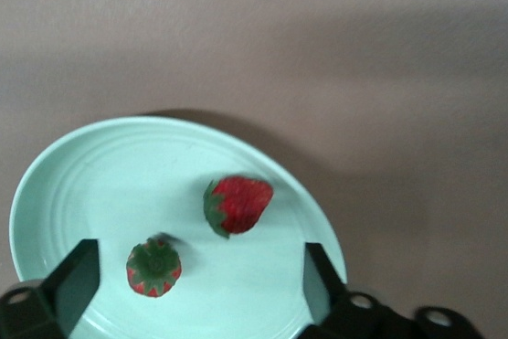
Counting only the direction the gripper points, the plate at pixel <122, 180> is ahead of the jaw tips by 49 mm.
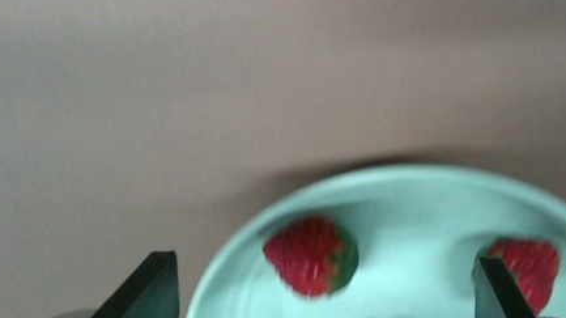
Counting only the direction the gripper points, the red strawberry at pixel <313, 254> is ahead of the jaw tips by 36 mm.
